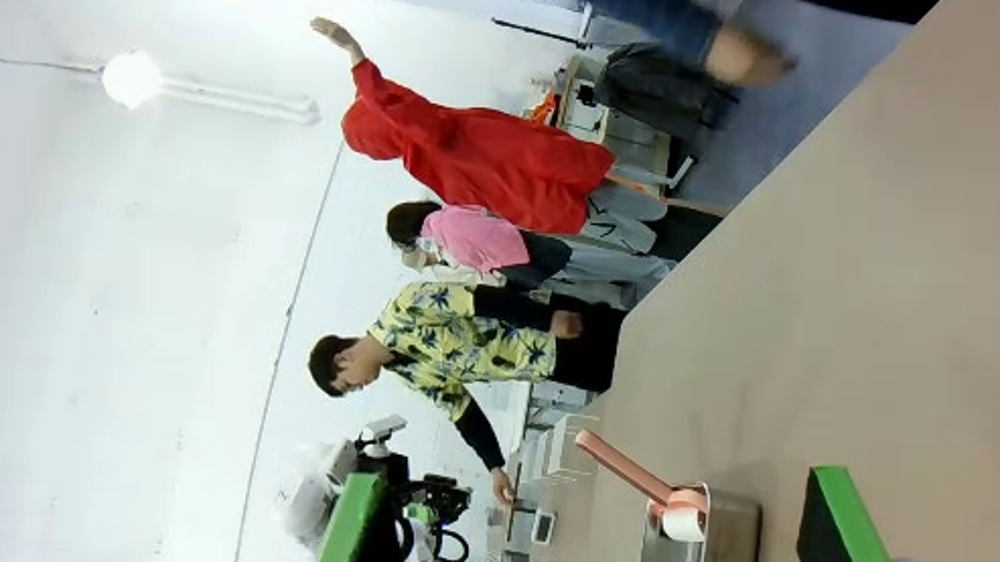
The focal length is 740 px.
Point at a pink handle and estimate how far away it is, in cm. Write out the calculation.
Location: (646, 483)
Edge pixels: (577, 434), (668, 498)
Size in the image = √((668 − 577)² + (498 − 434)²) = 111 px
Actual size ≈ 11.2 cm
Depth = focal length × actual size ÷ size in the image = 740 × 11.2 ÷ 111 = 74.7 cm
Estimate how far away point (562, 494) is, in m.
2.374
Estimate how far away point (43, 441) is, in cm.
363.8
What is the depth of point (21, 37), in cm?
368.1
